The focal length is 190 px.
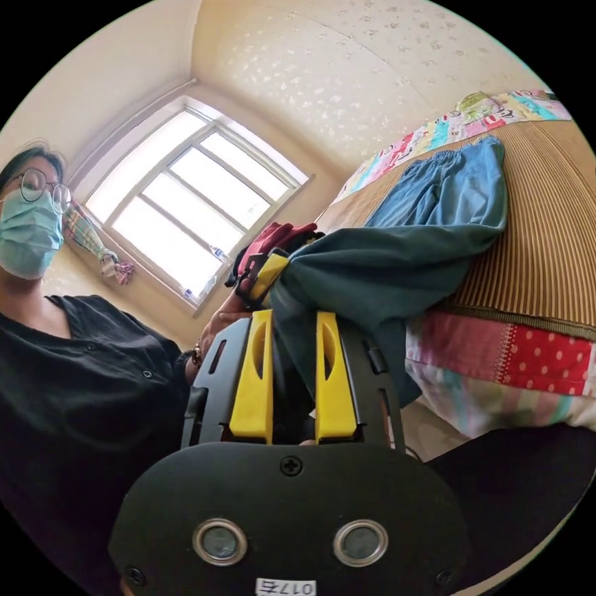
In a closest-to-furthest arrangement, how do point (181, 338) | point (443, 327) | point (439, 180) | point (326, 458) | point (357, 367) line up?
point (326, 458), point (357, 367), point (443, 327), point (439, 180), point (181, 338)

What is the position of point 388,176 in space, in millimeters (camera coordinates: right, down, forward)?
(448, -613, 802)

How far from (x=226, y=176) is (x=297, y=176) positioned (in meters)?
0.78

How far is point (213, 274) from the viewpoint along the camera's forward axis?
1.79 meters

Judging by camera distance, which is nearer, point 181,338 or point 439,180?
point 439,180

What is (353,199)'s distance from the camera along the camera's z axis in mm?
1008

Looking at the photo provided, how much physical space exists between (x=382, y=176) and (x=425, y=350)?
100.8 cm

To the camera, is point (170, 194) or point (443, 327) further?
point (170, 194)

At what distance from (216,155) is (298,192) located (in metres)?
1.05

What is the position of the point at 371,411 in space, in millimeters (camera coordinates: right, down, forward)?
(28, 41, 60)

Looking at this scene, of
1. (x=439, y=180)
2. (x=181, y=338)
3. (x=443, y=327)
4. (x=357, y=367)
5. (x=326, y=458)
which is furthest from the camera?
(x=181, y=338)

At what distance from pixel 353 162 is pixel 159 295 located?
2268 mm

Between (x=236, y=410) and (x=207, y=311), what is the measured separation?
1784 millimetres

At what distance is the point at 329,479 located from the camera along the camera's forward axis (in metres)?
0.04

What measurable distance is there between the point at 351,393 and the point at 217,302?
5.882 feet

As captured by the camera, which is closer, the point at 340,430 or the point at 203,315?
the point at 340,430

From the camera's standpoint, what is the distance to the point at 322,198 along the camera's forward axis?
1.92m

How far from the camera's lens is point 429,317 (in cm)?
22.8

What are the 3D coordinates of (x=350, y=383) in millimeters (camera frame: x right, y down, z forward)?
(22, 34, 72)

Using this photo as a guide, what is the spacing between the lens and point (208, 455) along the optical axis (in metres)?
0.04

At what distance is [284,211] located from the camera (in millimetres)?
1847

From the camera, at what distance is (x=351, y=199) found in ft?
3.48

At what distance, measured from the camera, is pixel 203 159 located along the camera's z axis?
1.70 meters
